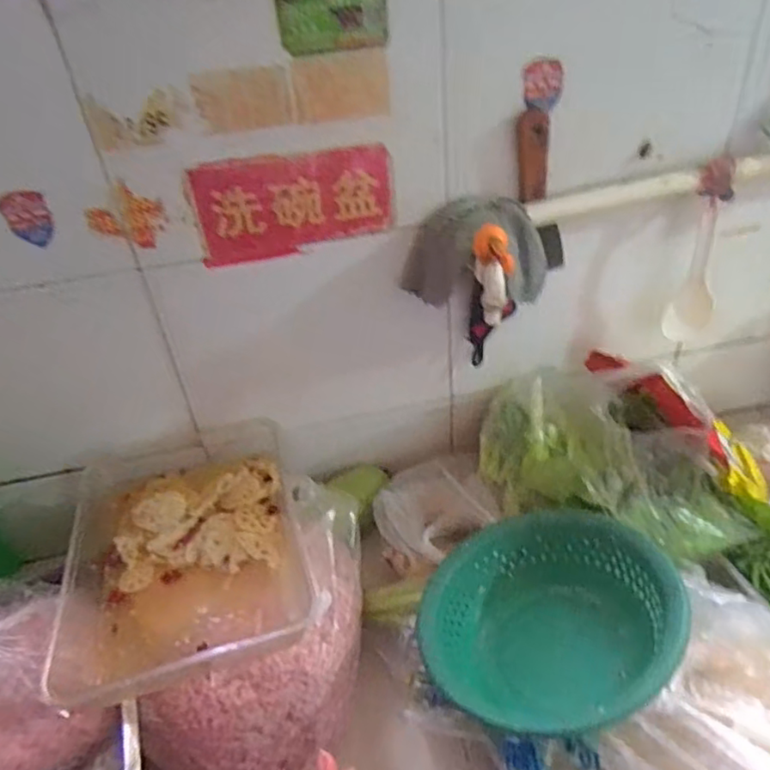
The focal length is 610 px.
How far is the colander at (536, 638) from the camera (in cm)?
56.5
